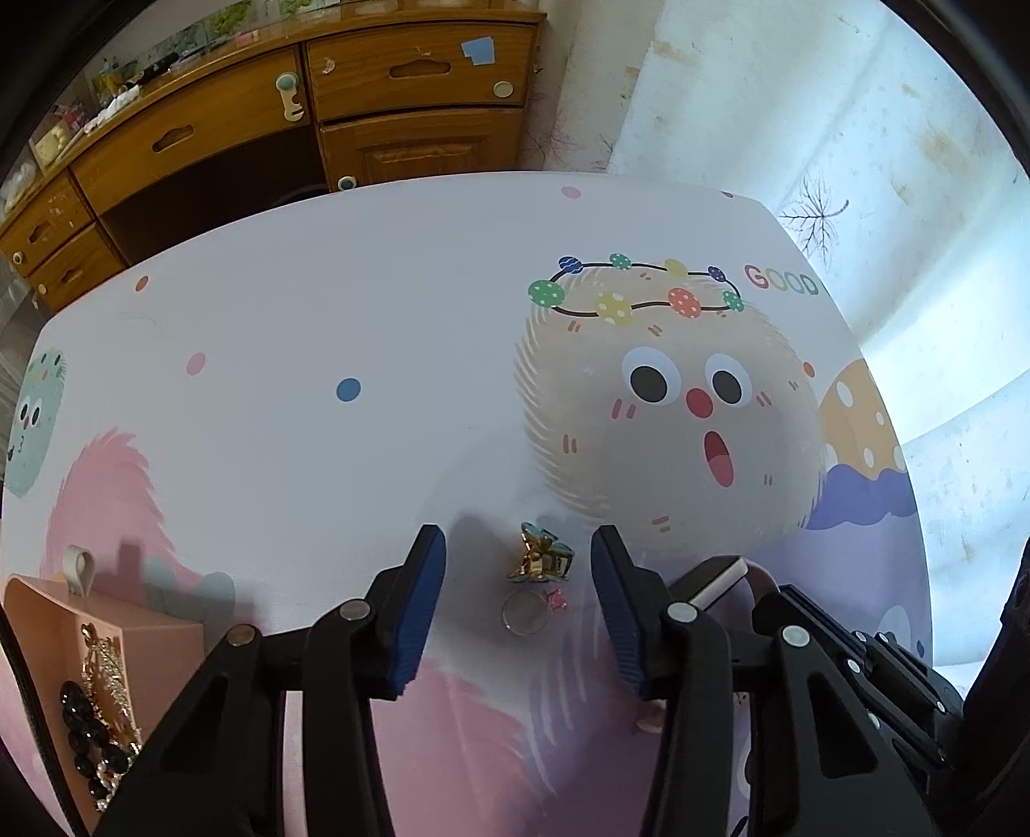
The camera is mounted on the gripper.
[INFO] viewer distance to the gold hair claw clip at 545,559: 4.8 in
